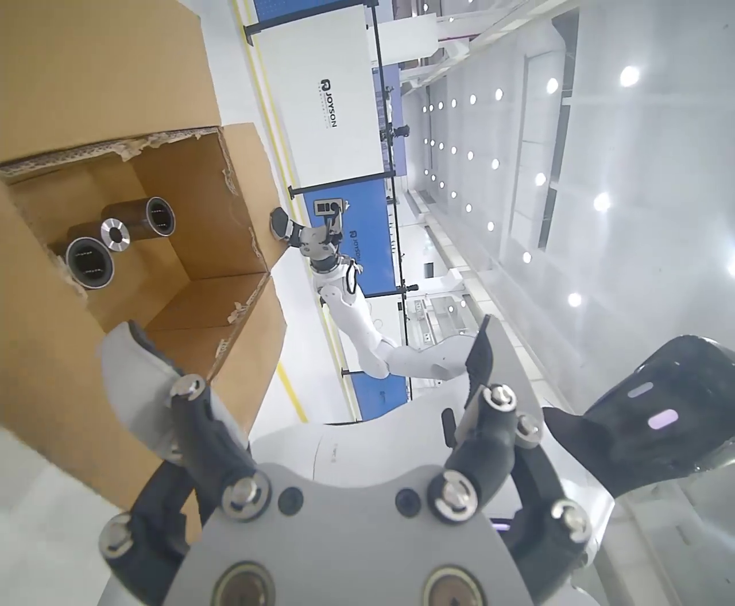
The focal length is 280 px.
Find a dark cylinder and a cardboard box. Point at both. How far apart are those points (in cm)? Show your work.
Dark cylinder: pixel (146, 217), depth: about 32.8 cm
Cardboard box: pixel (108, 114), depth: about 18.1 cm
Offset across the image: about 8.2 cm
Depth offset = 32.8 - 18.1 = 14.7 cm
Total distance = sqrt(offset across the image^2 + depth offset^2) = sqrt(8.2^2 + 14.7^2) = 16.8 cm
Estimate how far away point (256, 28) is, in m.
2.143
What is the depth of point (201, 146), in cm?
34.8
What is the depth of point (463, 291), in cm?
714.0
